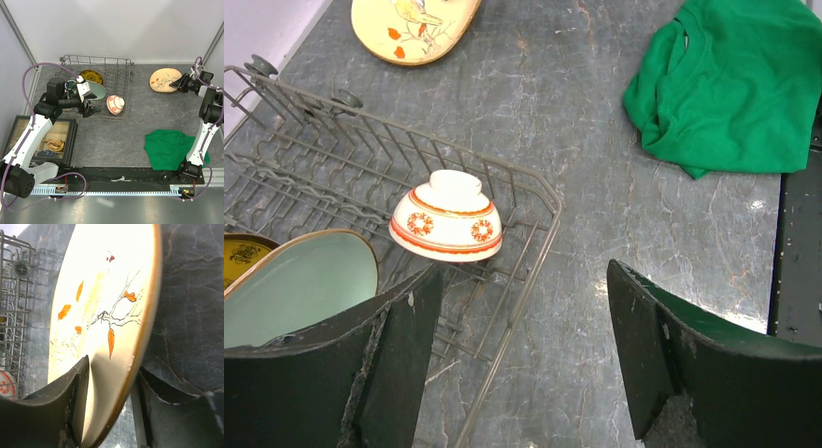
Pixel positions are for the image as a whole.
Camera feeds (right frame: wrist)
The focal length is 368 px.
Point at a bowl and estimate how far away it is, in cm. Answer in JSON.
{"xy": [448, 219], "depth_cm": 32.7}
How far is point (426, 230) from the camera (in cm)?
32.4
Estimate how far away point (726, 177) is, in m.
0.43
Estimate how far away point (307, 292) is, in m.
0.30
